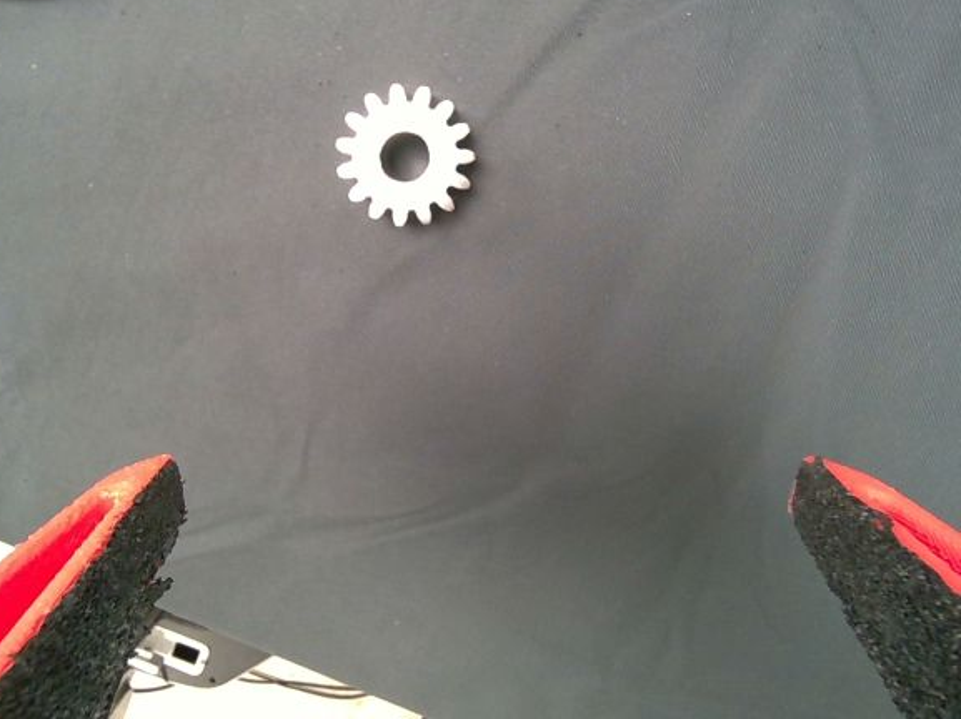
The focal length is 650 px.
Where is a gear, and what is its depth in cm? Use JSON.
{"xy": [403, 115], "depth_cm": 18.9}
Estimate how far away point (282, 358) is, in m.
0.234
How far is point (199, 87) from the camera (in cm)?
21.1
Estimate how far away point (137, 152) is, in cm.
21.7
